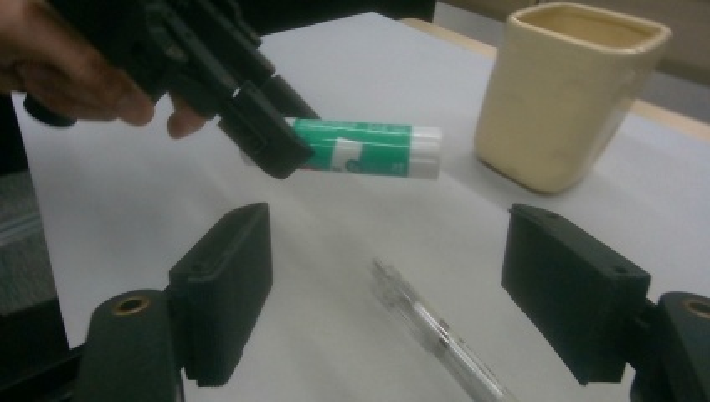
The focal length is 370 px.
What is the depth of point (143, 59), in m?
0.13
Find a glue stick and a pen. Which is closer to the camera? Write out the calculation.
Glue stick: at (369, 151), depth ≈ 16.6 cm
Pen: at (436, 329), depth ≈ 19.0 cm
Compare the depths: 16.6 < 19.0
Closer: glue stick
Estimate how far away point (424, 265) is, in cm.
22.7
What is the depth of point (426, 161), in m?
0.17
